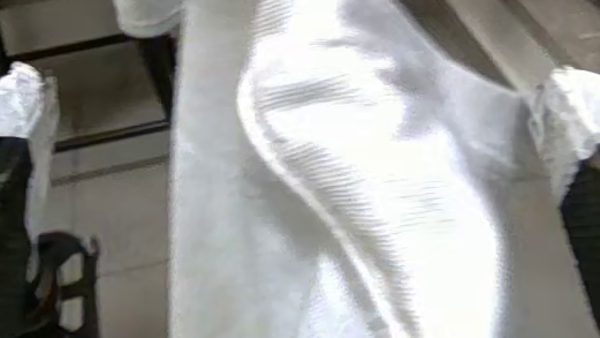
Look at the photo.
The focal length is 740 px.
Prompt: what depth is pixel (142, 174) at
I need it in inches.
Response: About 56.1 in

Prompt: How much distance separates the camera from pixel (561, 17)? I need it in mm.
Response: About 1163 mm

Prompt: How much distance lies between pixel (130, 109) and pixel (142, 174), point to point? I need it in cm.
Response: About 26.0 cm

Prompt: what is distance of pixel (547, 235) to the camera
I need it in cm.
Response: About 120.4 cm

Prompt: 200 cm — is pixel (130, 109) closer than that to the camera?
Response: Yes

